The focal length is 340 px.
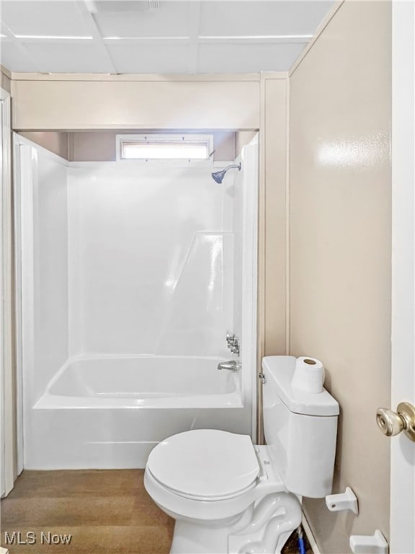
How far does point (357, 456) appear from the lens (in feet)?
3.60

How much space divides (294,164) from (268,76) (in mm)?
508

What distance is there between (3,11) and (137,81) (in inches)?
25.3

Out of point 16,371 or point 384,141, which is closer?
point 384,141

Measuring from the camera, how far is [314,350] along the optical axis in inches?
57.4

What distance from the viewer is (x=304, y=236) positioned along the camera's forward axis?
158 cm

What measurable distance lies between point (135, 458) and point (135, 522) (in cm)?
37

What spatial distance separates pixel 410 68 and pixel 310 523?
174 centimetres

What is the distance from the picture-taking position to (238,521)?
1357mm

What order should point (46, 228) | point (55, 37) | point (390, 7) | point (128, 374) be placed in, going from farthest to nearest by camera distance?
point (128, 374) > point (46, 228) > point (55, 37) > point (390, 7)

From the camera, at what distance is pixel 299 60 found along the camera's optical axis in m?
1.62

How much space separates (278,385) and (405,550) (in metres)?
0.71

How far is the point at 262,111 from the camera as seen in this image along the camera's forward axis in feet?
5.93

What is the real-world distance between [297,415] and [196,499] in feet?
1.56

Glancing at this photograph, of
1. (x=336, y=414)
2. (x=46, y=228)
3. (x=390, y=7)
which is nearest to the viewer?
(x=390, y=7)

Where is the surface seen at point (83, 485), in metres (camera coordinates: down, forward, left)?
(1.14, 1.85, 0.68)

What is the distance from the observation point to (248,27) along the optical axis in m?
1.68

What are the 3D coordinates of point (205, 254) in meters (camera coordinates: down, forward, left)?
(-0.18, 2.75, 0.01)

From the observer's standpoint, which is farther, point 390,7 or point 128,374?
point 128,374

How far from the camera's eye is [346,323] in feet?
3.79

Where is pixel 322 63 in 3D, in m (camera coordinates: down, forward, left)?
(-0.85, 1.35, -0.46)

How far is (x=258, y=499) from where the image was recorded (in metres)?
1.37

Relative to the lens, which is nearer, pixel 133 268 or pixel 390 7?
pixel 390 7
